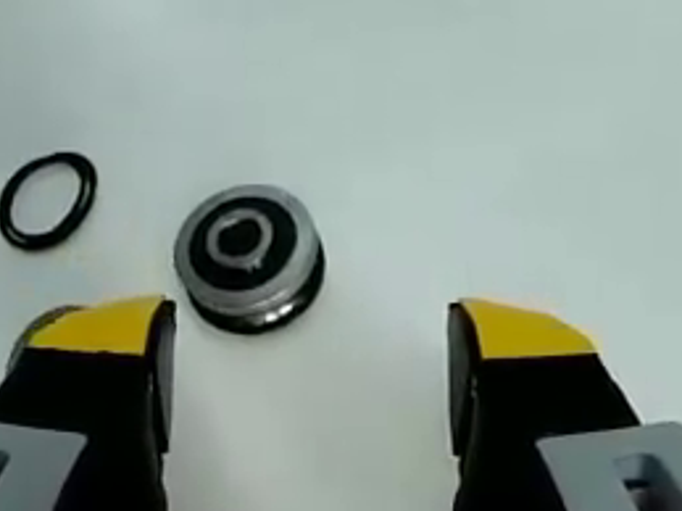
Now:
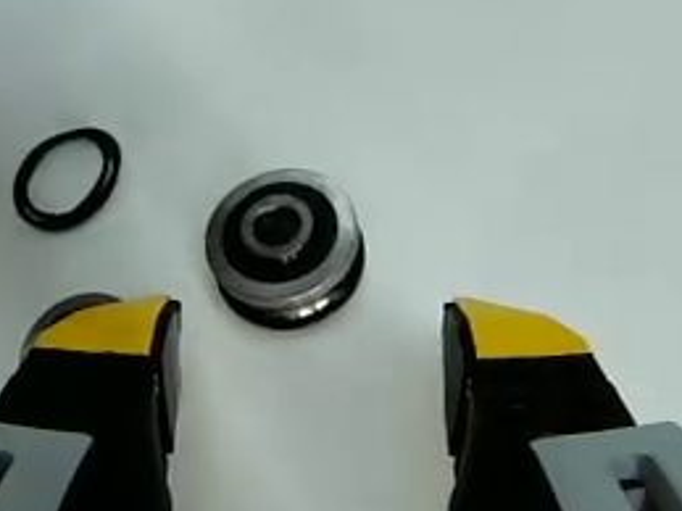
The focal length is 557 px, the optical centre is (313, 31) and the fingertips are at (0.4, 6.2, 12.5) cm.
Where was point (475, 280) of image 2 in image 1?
[459, 281]
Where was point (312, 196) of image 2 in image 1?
[271, 208]
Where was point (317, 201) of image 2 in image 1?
[276, 213]
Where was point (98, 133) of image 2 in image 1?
[75, 156]
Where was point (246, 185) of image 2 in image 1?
[211, 201]
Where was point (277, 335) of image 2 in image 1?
[246, 340]
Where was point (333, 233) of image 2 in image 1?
[292, 242]
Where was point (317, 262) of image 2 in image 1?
[277, 270]
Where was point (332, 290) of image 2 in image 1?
[294, 297]
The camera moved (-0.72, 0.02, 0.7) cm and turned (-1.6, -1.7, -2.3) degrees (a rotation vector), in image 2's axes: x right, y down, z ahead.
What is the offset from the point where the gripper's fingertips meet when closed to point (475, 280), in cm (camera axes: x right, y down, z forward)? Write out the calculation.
Same point in image 1: (459, 281)
Lens distortion: too large to triangulate
Estimated depth: about 13.7 cm
Right of the camera: about 4.4 cm
Down from the camera: about 6.8 cm
From the fingertips = (right, down, depth) - fingertips = (4.4, 6.8, 13.7) - (0.4, 6.2, 12.5) = (4.0, 0.6, 1.2) cm
Would the fingertips close on that exact spot? maybe
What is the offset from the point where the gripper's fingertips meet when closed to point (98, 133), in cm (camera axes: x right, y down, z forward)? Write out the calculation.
Same point in image 1: (75, 156)
Lens distortion: too large to triangulate
Estimated depth: about 20.4 cm
Right of the camera: about -8.4 cm
Down from the camera: about 4.0 cm
From the fingertips = (right, down, depth) - fingertips = (-8.4, 4.0, 20.4) - (0.4, 6.2, 12.5) = (-8.8, -2.2, 7.9) cm
Would the fingertips close on that exact spot? no
